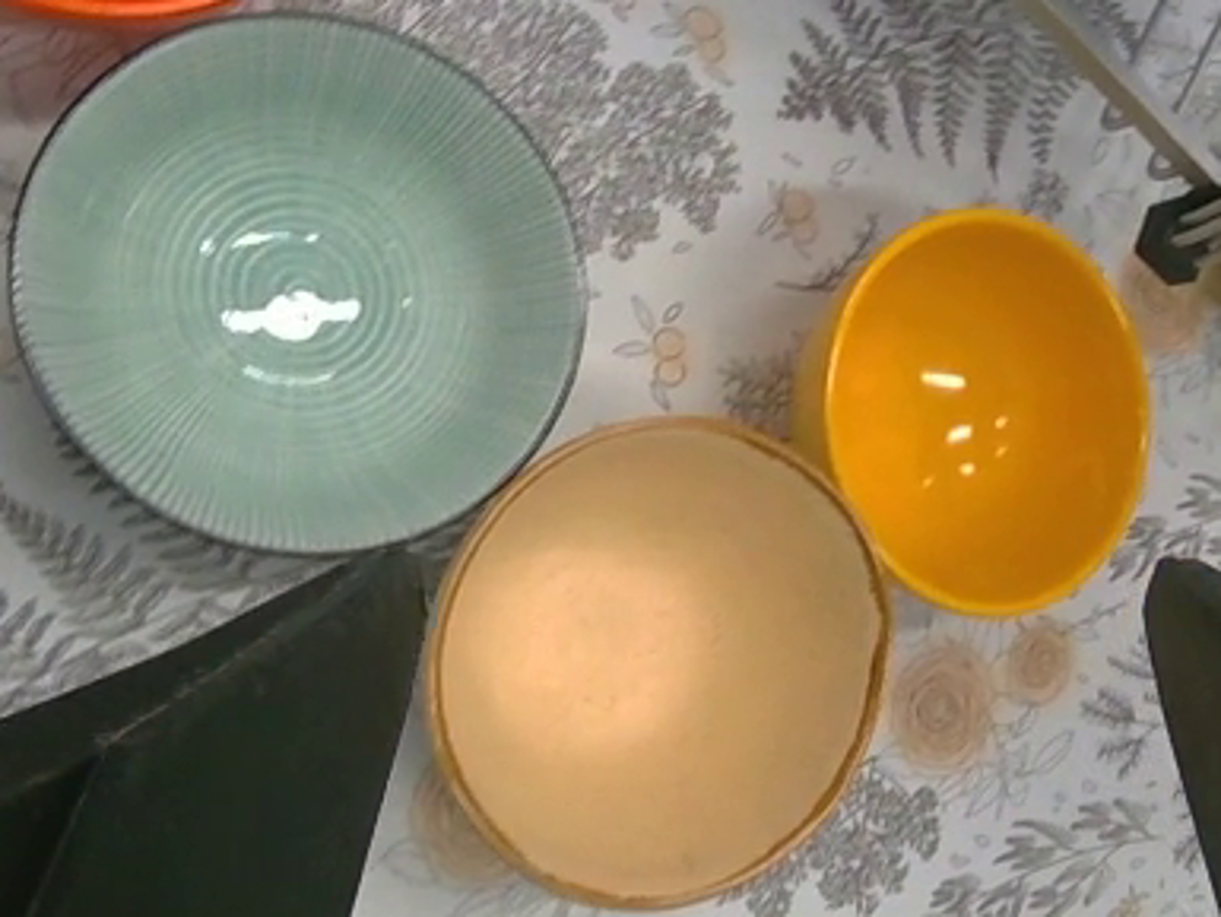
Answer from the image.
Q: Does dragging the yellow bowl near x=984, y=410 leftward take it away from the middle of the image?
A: no
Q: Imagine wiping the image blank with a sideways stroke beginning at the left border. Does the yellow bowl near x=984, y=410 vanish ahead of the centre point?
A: no
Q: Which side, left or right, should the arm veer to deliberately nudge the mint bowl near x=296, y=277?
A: left
